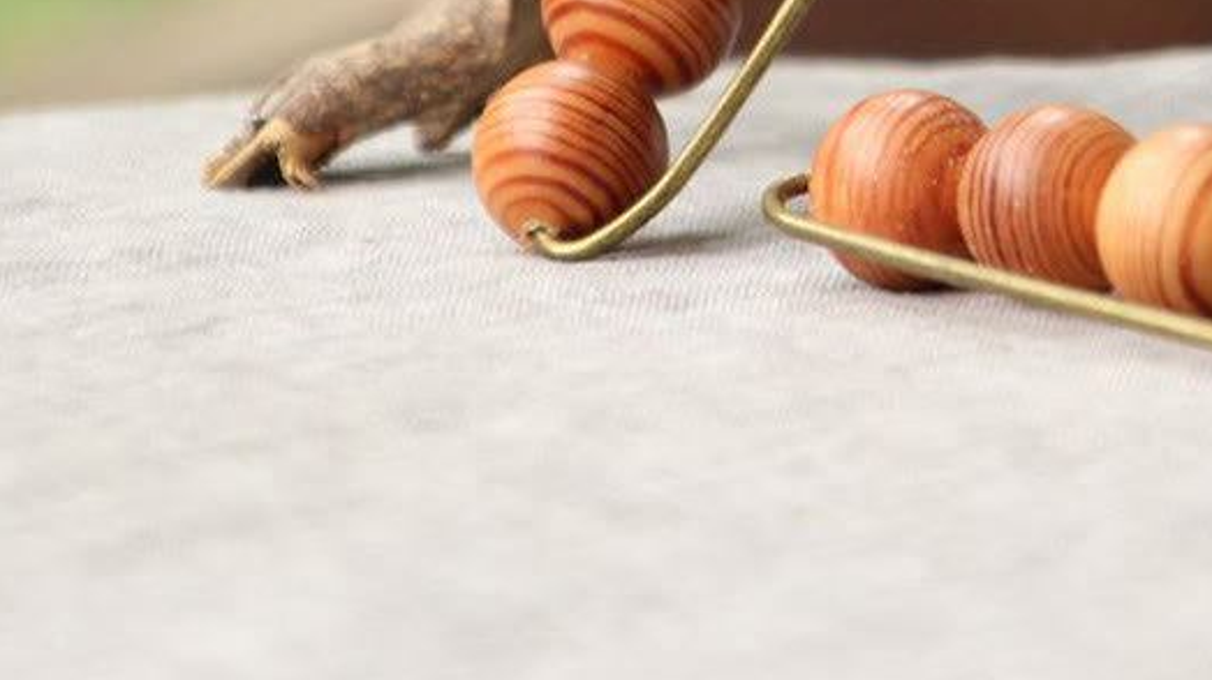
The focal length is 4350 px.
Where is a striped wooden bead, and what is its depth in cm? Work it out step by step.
Location: (565, 149)
Opposite edges: (473, 181), (658, 114)
Size in pixels = √((658 − 473)² + (181 − 114)²) = 197 px
Actual size ≈ 1.2 cm
Depth = focal length × actual size ÷ size in pixels = 4350 × 1.2 ÷ 197 = 26.5 cm
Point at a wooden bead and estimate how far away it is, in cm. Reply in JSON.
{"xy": [1183, 218], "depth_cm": 24.6}
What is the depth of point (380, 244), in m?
0.28
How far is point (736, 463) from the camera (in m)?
0.23
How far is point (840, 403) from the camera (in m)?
0.24
